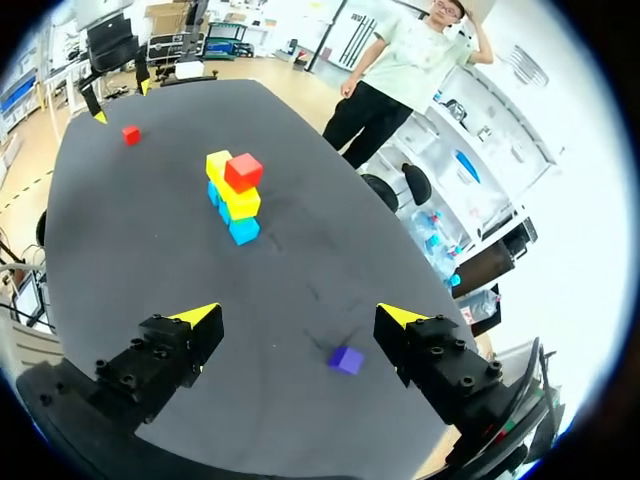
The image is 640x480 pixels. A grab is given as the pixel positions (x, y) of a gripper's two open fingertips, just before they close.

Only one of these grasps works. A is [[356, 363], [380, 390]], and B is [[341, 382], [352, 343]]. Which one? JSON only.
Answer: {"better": "B", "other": "finger_hits_object"}

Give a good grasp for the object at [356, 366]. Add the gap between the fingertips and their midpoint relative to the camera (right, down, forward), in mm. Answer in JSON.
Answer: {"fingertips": [[336, 388], [345, 333]], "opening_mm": 83, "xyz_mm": [48, 174, 248]}

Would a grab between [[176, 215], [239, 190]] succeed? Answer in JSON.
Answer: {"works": false, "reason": "finger_hits_object"}

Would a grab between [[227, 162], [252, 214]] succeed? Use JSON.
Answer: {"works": true}

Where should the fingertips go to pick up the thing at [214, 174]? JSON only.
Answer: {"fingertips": [[207, 185], [265, 174]]}

